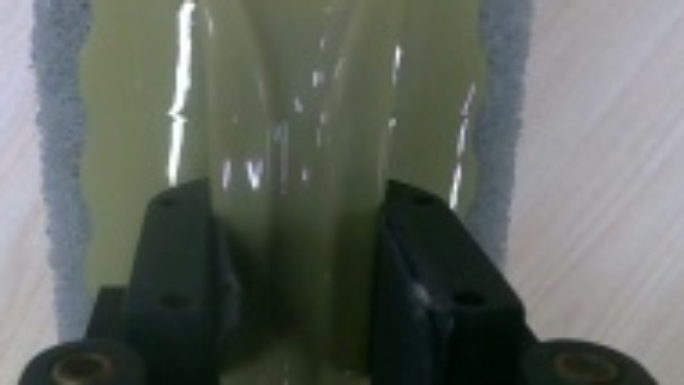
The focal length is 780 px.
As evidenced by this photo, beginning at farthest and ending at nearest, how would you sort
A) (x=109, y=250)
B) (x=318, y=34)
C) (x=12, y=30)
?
(x=12, y=30) → (x=109, y=250) → (x=318, y=34)

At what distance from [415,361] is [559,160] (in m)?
0.205

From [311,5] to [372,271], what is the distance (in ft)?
0.109

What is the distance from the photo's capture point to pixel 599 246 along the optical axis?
0.287 m

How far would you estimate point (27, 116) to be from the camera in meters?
0.238

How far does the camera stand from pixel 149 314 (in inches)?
2.81

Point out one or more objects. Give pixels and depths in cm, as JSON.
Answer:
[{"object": "sponge", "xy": [289, 34], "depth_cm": 9.2}]

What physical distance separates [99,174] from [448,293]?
5.5cm

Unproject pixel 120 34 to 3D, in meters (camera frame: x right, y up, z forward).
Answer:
(-0.029, 0.021, 0.101)

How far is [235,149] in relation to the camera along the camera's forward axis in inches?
3.65

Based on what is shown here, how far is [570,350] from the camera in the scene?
7.9cm

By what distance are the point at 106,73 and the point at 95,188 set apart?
0.058 ft

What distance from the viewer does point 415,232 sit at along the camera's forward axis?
92 millimetres

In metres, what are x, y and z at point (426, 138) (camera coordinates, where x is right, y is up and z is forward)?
(0.011, 0.008, 0.113)

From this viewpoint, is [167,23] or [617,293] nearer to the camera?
[167,23]

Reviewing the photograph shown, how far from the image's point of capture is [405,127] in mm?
110

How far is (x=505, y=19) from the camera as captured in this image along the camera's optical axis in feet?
0.404

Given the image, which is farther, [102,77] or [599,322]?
[599,322]
